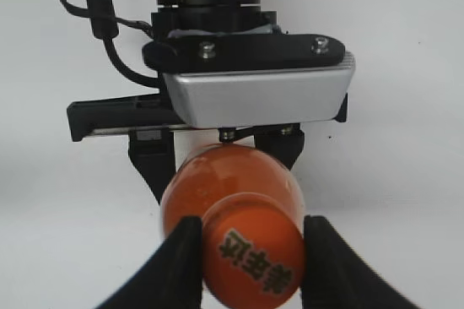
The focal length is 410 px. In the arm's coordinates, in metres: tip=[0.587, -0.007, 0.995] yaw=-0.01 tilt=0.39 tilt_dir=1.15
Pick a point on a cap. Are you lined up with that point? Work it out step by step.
Cap: at (252, 264)
Going straight down, the gripper lands at: (254, 249)
Offset right in the image ≈ -0.003 m
Offset up in the image ≈ 0.000 m
Image right, in the arm's axes = (cos(yaw), sin(yaw)) = (cos(-0.01), sin(-0.01)) = (1.000, -0.010)
Image up, in the arm's axes = (-sin(yaw), cos(yaw)) = (0.010, 1.000)
Move = offset right * image right + offset up * image up = -0.003 * (1.000, -0.010) + 0.000 * (0.010, 1.000) = (-0.003, 0.000) m
Goal = tip + move = (0.587, -0.007) + (-0.003, 0.000) = (0.584, -0.007) m
Length of the move = sqrt((-0.003)^2 + 0.000^2) = 0.003 m
Lined up (within 0.02 m)? 0.003 < 0.02, so yes
